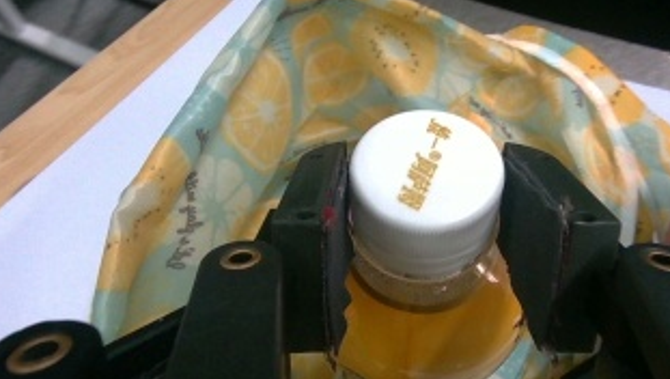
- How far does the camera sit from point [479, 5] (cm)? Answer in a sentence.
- The range from the camera to point [479, 5] is 137.0 cm.
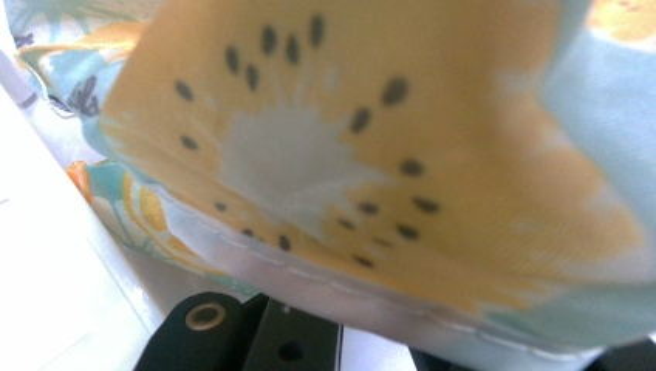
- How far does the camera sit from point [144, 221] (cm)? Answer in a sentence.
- The range from the camera to point [144, 221] is 8.9 cm.
